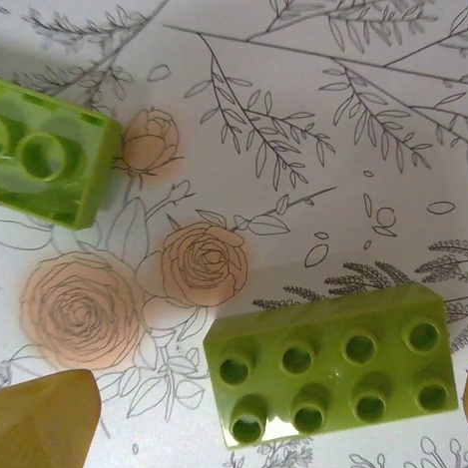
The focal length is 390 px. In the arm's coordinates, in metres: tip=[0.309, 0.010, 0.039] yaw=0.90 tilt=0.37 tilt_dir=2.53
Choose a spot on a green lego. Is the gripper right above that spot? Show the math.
Green lego: pixel (329, 375)
Going straight down, the gripper lands at: (282, 376)
Gap right in the image ≈ 0.012 m
Gap up in the image ≈ 0.001 m
Image right, in the arm's axes = (cos(yaw), sin(yaw)) = (cos(0.90), sin(0.90)) = (0.622, 0.783)
Image up, in the arm's axes = (-sin(yaw), cos(yaw)) = (-0.783, 0.622)
Move = gap right * image right + gap up * image up = 0.012 * (0.622, 0.783) + 0.001 * (-0.783, 0.622) = (0.007, 0.010) m
Goal = tip + move = (0.309, 0.010) + (0.007, 0.010) = (0.316, 0.020) m
Length of the move = sqrt(0.007^2 + 0.010^2) = 0.012 m
Lined up (within 0.02 m)? 0.012 < 0.02, so yes
